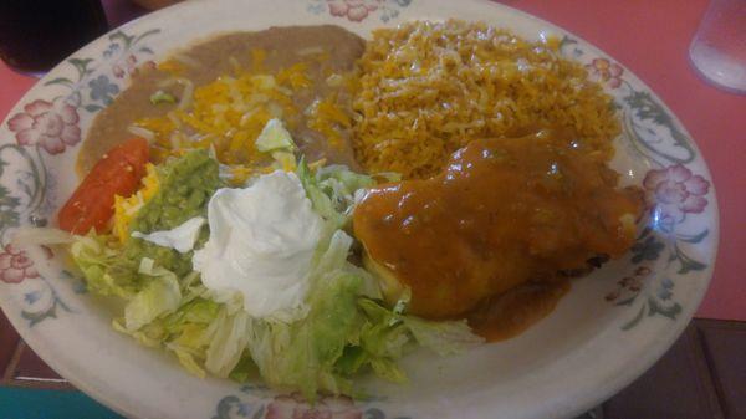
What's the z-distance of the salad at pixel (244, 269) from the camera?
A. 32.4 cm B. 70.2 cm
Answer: A
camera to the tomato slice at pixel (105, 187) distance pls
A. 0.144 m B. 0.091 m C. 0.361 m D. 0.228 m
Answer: C
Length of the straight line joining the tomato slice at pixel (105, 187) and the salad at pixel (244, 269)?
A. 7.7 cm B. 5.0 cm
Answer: A
